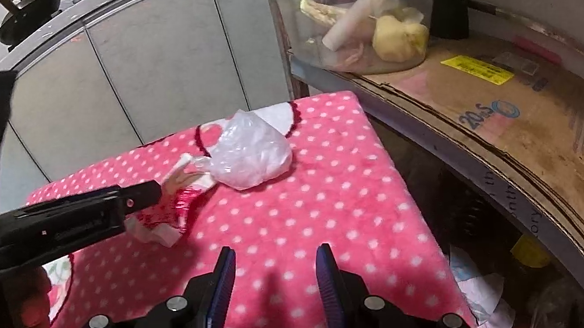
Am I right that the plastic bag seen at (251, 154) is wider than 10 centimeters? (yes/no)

no

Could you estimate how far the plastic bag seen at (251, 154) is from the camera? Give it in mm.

roughly 206 millimeters

